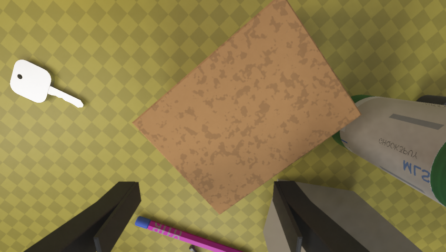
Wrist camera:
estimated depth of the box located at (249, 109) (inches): 3.6
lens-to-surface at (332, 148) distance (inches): 6.5
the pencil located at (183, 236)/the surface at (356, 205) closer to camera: surface at (356, 205)
